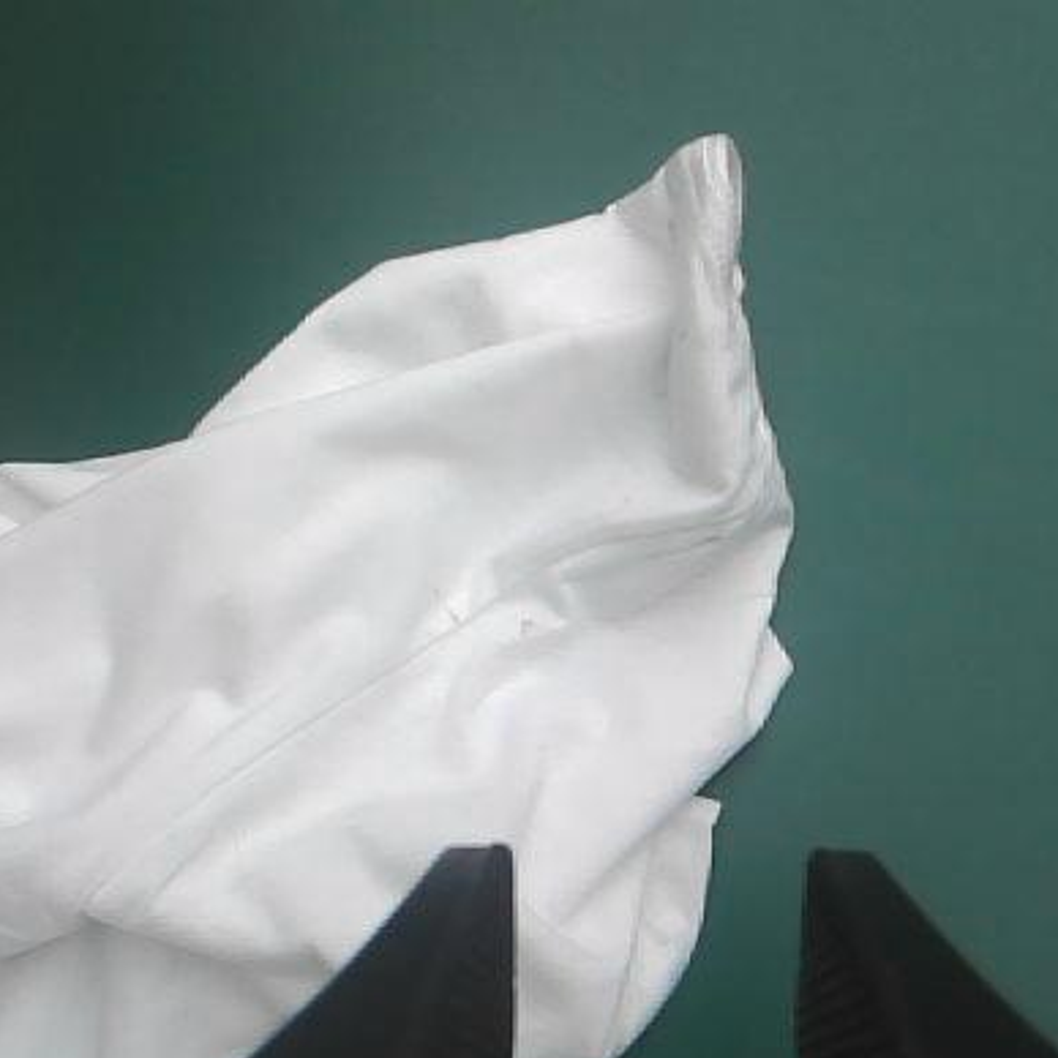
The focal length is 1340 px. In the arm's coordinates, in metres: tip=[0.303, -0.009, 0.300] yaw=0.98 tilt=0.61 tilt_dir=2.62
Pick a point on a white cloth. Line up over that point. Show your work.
White cloth: pixel (134, 723)
Going straight down, the gripper lands at: (684, 938)
Gap right in the picture ≈ -0.140 m
Gap up in the picture ≈ 0.051 m
Picture right, in the arm's axes = (cos(yaw), sin(yaw)) = (cos(0.98), sin(0.98)) = (0.557, 0.830)
Picture up, in the arm's axes = (-sin(yaw), cos(yaw)) = (-0.830, 0.557)
Move = gap right × picture right + gap up × picture up = -0.140 × (0.557, 0.830) + 0.051 × (-0.830, 0.557) = (-0.120, -0.088) m
Goal = tip + move = (0.303, -0.009) + (-0.120, -0.088) = (0.183, -0.097) m
Distance to move = √((-0.120)² + (-0.088)²) = 0.149 m
Lined up before the move (within 0.02 m)? 0.149 ≥ 0.02, so no
